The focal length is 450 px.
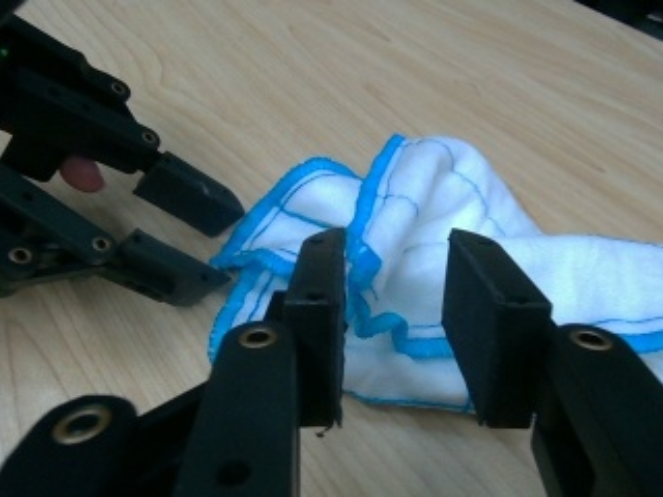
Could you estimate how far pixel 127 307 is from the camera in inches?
7.28

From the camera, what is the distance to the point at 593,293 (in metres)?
0.157

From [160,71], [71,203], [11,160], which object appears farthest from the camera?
[160,71]

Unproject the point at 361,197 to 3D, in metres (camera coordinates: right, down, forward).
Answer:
(0.011, -0.018, 0.164)

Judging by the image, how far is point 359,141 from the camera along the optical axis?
0.841 feet

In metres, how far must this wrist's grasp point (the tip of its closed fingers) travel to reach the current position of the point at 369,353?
0.053

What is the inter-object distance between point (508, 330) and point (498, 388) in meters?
0.011

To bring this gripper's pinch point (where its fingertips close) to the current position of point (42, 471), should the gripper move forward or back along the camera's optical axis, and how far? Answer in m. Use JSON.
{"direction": "back", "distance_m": 0.061}

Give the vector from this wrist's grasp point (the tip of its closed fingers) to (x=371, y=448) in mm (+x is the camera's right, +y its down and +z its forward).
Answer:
(0, 62, 42)

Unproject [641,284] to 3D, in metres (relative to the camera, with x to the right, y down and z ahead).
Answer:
(0.110, 0.013, 0.154)

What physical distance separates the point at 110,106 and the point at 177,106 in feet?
0.324

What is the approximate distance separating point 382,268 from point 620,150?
0.207 m

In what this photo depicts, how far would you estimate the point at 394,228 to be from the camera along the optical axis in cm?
15.2

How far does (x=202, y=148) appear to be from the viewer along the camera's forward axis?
0.248 m

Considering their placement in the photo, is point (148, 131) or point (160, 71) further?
point (160, 71)

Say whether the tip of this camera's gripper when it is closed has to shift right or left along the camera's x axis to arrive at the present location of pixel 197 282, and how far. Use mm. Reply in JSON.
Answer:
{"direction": "left", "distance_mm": 62}

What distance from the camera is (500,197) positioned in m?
0.191

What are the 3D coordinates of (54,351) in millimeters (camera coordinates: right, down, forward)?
(-103, 38, 172)

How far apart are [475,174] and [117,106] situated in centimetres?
14.7

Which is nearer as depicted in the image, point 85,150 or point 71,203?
point 85,150

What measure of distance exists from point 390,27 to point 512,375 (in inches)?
13.09

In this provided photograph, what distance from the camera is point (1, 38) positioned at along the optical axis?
149 mm

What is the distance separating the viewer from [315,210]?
0.196 m

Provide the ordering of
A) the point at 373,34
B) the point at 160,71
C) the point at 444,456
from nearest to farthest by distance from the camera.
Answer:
the point at 444,456 < the point at 160,71 < the point at 373,34

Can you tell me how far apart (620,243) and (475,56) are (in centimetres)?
20.9

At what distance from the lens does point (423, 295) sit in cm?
16.3
